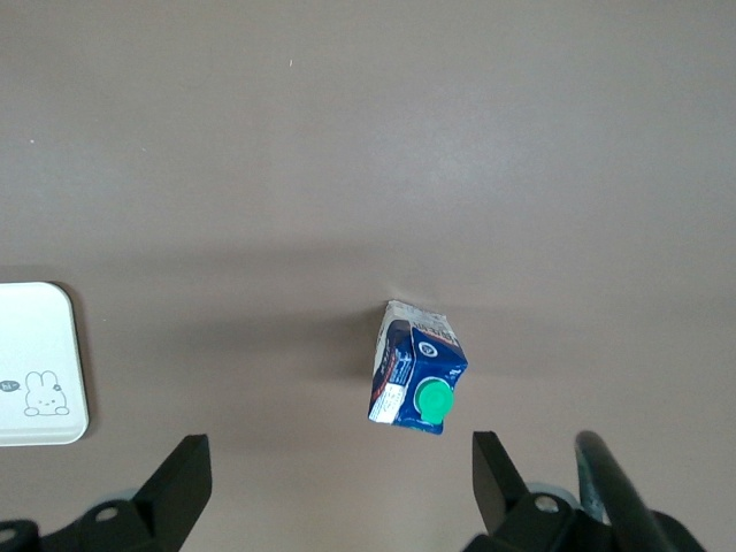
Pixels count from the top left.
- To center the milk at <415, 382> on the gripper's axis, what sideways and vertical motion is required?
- right: 5.1 centimeters / down: 5.4 centimeters
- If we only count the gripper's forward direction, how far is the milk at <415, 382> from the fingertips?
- 20.9 centimeters
